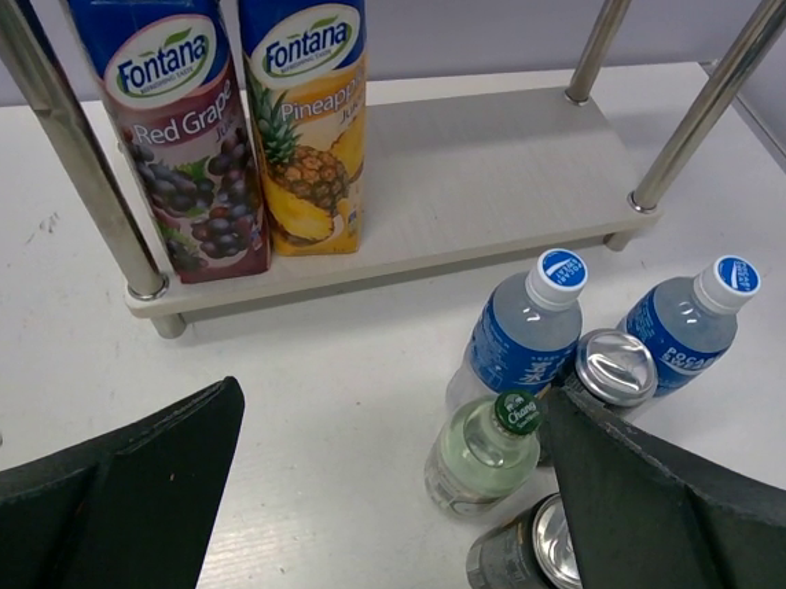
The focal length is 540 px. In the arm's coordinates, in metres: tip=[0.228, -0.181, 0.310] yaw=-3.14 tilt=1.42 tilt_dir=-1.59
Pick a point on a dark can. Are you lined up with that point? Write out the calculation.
Dark can: at (518, 563)
Going straight down, the gripper lands at: (345, 557)
Gap right in the picture ~ 0.092 m
Gap up in the picture ~ -0.017 m
Picture right, in the arm's axes = (cos(yaw), sin(yaw)) = (cos(-3.14), sin(-3.14)) = (-1.000, -0.002)
Picture up, in the arm's axes = (-sin(yaw), cos(yaw)) = (0.002, -1.000)
Move = gap right * picture right + gap up * picture up = 0.092 * (-1.000, -0.002) + (-0.017) * (0.002, -1.000) = (-0.092, 0.017) m
New position = tip + move = (0.228, -0.181) + (-0.092, 0.017) = (0.136, -0.164) m
Distance to move = sqrt((-0.092)**2 + 0.017**2) = 0.094 m
Lined up (within 0.02 m)? 0.094 >= 0.02, so no
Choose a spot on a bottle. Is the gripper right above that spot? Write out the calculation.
Bottle: at (485, 452)
Going straight down, the gripper lands at: (345, 557)
Gap right in the picture ~ 0.074 m
Gap up in the picture ~ 0.044 m
Picture right, in the arm's axes = (cos(yaw), sin(yaw)) = (cos(-3.14), sin(-3.14)) = (-1.000, -0.002)
Picture up, in the arm's axes = (-sin(yaw), cos(yaw)) = (0.002, -1.000)
Move = gap right * picture right + gap up * picture up = 0.074 * (-1.000, -0.002) + 0.044 * (0.002, -1.000) = (-0.074, -0.044) m
New position = tip + move = (0.228, -0.181) + (-0.074, -0.044) = (0.154, -0.225) m
Distance to move = sqrt((-0.074)**2 + (-0.044)**2) = 0.086 m
Lined up (within 0.02 m)? 0.086 >= 0.02, so no
